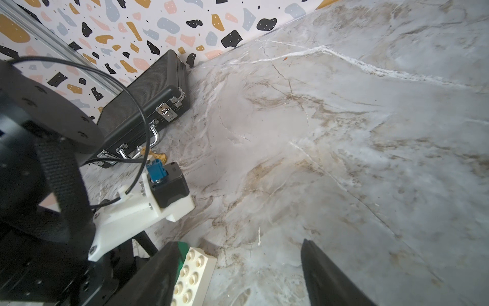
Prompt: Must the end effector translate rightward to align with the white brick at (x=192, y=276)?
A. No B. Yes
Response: A. No

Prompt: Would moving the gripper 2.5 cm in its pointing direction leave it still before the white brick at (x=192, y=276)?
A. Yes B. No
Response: A. Yes

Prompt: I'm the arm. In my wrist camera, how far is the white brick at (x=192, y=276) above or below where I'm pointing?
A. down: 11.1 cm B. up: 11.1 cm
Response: A. down: 11.1 cm

